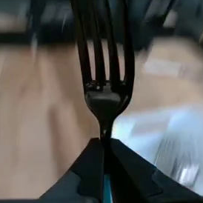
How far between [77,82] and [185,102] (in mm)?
213

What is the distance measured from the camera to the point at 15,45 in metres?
0.564

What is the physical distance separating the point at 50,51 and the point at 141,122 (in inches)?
13.28

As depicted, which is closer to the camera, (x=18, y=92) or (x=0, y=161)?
(x=0, y=161)

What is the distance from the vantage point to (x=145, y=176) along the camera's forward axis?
70 millimetres

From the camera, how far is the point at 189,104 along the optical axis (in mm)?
471

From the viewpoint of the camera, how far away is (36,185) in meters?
0.303

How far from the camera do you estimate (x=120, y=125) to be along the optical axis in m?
0.301

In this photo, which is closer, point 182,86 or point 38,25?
point 182,86

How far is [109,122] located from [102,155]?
0.080ft

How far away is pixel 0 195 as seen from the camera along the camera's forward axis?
0.940ft

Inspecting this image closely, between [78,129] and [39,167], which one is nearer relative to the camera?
[39,167]

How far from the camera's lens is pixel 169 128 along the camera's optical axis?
34.0 centimetres

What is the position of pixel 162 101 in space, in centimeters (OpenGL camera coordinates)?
(11.5, -0.1, -46.5)

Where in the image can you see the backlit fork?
(102, 55)

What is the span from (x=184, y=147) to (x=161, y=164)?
1.65 inches

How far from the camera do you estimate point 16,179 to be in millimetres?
305

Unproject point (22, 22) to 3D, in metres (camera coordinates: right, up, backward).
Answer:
(-0.214, 0.213, -0.641)
